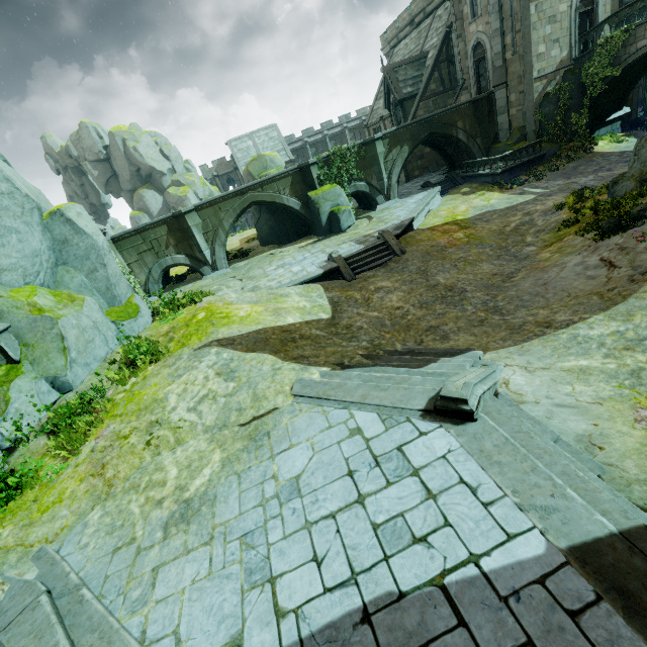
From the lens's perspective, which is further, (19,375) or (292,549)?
(19,375)

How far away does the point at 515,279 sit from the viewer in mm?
11820

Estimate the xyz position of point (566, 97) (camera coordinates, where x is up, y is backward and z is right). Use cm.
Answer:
(1581, -2264, 1702)

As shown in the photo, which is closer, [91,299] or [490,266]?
[91,299]

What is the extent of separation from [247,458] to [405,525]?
11.3 feet

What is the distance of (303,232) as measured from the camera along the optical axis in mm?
25672

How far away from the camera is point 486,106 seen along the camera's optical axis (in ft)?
80.4

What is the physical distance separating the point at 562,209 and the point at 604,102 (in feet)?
50.8

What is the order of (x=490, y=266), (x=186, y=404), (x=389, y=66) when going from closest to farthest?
1. (x=186, y=404)
2. (x=490, y=266)
3. (x=389, y=66)

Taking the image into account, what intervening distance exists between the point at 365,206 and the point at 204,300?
18075 mm

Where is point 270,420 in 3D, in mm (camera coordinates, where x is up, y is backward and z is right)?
(-2214, -7418, -1217)

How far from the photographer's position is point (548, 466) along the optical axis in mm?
4527

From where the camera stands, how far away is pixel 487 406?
18.8 ft

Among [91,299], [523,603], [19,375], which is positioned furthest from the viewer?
[91,299]

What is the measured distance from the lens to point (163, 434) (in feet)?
26.3

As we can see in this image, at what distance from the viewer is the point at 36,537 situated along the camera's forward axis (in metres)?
6.42

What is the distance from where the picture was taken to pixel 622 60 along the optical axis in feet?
67.1

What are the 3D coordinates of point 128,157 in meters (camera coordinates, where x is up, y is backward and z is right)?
(24.18, -47.03, -28.29)

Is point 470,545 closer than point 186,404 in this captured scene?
Yes

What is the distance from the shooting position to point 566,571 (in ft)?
11.5

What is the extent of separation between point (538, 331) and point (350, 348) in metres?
5.09

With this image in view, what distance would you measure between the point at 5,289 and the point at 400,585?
1391cm

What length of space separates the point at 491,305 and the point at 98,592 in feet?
39.0
